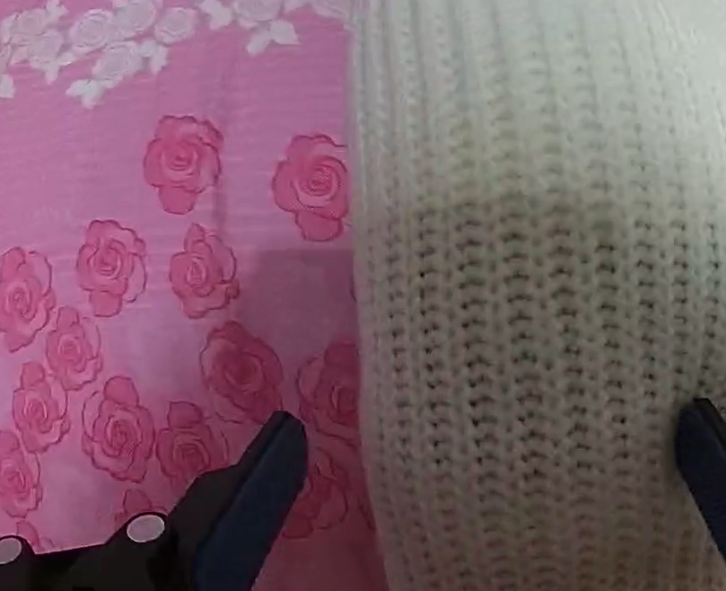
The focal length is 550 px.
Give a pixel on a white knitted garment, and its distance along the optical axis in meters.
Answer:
(605,217), 0.100 meters

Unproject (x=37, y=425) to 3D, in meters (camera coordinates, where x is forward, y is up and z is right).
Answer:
(0.179, -0.049, -0.126)

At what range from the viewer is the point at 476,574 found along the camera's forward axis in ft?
0.349

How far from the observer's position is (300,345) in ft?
0.571

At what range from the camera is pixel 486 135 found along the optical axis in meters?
0.106

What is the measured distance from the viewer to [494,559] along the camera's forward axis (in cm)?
10.5

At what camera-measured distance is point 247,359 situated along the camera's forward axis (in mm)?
175

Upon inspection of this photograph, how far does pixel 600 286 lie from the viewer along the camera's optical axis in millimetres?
100

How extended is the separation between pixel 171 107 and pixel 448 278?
5.68 inches

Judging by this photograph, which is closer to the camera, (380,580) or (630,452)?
(630,452)

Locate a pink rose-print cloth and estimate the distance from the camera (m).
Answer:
(66,127), 0.201 m

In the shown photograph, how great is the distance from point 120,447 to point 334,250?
0.332 ft

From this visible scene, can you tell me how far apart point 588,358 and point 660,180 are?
40 millimetres

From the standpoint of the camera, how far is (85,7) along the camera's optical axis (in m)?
0.213

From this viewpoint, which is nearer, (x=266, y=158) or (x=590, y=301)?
(x=590, y=301)

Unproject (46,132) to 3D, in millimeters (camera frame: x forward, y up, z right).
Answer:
(202, 65, -140)

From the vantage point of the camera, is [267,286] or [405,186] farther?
[267,286]

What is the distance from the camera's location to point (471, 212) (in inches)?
4.20

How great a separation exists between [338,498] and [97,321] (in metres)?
0.104
